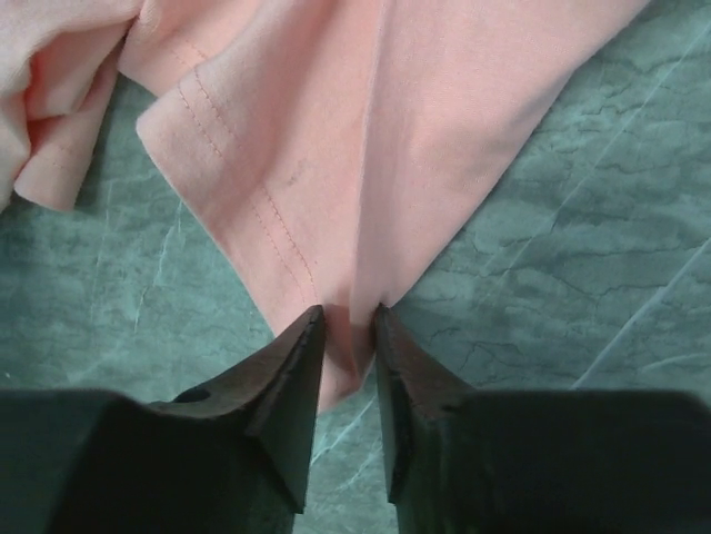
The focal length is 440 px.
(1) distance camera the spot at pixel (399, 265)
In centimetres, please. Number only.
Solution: 14.7
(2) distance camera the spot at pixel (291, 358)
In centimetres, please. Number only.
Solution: 9.9
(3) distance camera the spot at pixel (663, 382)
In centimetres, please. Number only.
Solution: 13.9
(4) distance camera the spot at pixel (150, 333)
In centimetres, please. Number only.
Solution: 18.5
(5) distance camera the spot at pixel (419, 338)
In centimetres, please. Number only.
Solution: 15.6
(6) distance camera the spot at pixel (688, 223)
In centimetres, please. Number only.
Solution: 12.8
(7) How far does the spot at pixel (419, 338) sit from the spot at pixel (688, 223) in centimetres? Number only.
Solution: 9.0
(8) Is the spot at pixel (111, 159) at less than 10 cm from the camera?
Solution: no
